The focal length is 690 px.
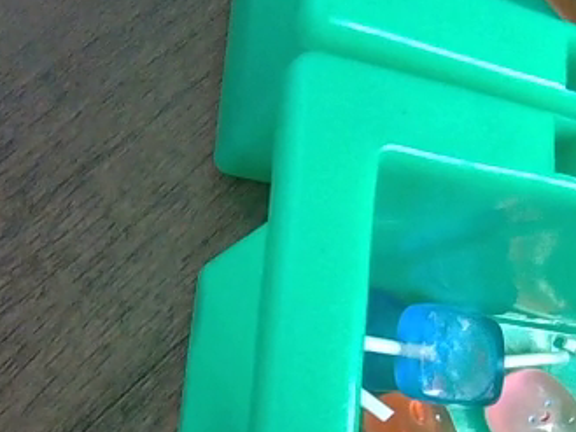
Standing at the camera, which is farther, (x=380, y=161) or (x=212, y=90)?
(x=212, y=90)

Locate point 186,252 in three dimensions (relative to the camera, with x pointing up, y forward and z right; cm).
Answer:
(-0.8, 14.3, -2.1)

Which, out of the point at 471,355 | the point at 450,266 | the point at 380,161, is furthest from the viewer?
the point at 471,355

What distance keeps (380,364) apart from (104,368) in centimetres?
5.5

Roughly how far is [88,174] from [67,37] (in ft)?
0.097

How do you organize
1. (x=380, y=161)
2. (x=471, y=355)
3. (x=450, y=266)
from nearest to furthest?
1. (x=380, y=161)
2. (x=450, y=266)
3. (x=471, y=355)

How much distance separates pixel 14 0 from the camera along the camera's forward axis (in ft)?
0.464

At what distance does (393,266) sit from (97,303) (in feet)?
0.193

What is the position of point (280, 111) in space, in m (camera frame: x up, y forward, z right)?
(0.011, 0.073, -0.001)

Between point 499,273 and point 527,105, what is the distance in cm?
4.4

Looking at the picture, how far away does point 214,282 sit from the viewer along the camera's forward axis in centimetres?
12.9

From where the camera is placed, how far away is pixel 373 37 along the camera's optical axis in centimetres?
7.4

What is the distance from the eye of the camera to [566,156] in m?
0.084

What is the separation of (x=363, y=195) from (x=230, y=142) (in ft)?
0.242

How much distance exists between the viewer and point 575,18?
18.9 centimetres

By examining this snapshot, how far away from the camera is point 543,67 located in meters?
0.081

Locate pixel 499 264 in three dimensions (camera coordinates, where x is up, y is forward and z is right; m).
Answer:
(-0.008, 0.113, 0.034)

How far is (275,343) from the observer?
0.065 m

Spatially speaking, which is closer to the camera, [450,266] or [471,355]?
[450,266]

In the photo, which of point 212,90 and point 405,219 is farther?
point 212,90

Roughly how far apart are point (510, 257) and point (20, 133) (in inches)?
3.75

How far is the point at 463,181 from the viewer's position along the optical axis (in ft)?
0.259

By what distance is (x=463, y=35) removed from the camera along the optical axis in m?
0.078
